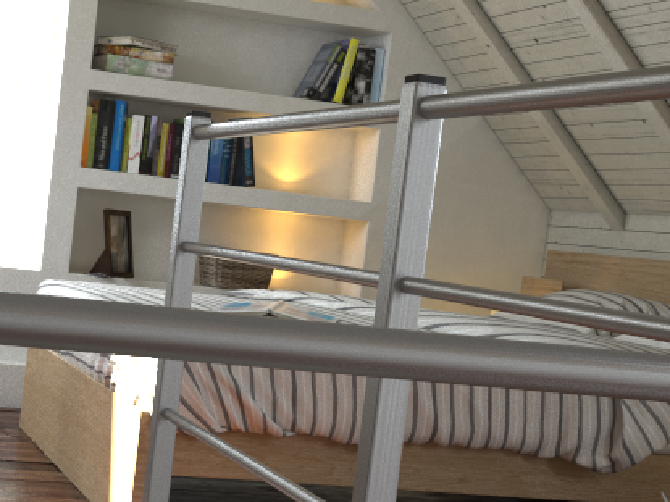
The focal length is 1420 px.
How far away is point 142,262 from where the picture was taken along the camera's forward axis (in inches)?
193

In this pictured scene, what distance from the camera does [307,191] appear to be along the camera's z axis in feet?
16.8

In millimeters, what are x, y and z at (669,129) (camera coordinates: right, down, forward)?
(925, -336, 4143)

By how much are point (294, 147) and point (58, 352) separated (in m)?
1.63

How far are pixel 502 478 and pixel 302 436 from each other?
19.0 inches

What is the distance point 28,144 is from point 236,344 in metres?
4.43

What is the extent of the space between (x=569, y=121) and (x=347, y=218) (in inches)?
32.1

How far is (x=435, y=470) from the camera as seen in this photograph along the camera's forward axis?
312 cm

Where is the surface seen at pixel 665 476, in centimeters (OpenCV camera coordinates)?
(75, 52, 334)

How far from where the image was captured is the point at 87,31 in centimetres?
460

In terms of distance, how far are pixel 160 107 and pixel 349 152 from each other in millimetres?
720

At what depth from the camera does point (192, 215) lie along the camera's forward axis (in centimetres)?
209

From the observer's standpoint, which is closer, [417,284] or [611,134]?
[417,284]

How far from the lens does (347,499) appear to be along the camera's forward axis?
3659 mm

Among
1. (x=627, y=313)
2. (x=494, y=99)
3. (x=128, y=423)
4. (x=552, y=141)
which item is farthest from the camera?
(x=552, y=141)

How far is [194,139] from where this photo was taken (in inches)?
82.2

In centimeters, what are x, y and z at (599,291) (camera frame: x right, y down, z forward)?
(78, 12, 438)

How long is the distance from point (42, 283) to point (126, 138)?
30.0 inches

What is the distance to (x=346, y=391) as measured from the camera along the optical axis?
2961 millimetres

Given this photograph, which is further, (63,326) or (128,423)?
(128,423)

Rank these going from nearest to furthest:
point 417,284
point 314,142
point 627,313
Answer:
point 627,313, point 417,284, point 314,142

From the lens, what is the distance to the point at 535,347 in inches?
19.3

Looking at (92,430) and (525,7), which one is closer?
(92,430)
